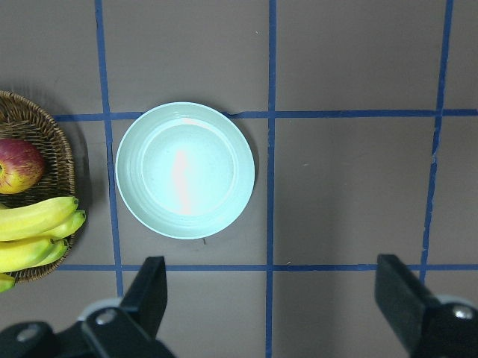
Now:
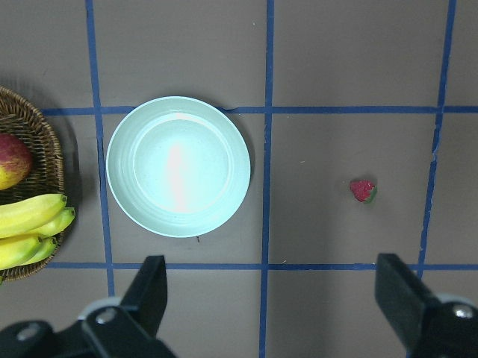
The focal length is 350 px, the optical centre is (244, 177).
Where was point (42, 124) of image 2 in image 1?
[55, 130]
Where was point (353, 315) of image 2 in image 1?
[357, 316]
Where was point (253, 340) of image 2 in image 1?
[259, 340]
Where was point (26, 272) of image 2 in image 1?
[38, 274]
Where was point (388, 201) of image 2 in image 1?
[389, 202]
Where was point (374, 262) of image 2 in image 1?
[376, 263]
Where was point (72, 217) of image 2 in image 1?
[82, 219]
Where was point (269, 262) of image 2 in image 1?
[274, 263]
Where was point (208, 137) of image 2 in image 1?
[213, 141]
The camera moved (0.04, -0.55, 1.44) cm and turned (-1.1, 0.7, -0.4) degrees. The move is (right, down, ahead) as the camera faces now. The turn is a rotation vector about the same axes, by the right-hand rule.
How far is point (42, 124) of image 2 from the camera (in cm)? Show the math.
Match in image 1: (55, 130)
Lens distortion: small
With the camera's turn undone = (55, 130) rotated by (1.1, -0.7, 0.4) degrees = (49, 121)
Parallax in x = 49 - 42 = 7 px, too small to triangulate
Depth by eye: about 45.8 cm
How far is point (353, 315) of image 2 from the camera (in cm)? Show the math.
Match in image 1: (357, 316)
Lens distortion: small
With the camera's turn undone = (357, 316) rotated by (1.1, -0.7, 0.4) degrees = (351, 309)
Parallax in y = 309 - 315 = -6 px, too small to triangulate
Depth by eye: about 55.3 cm
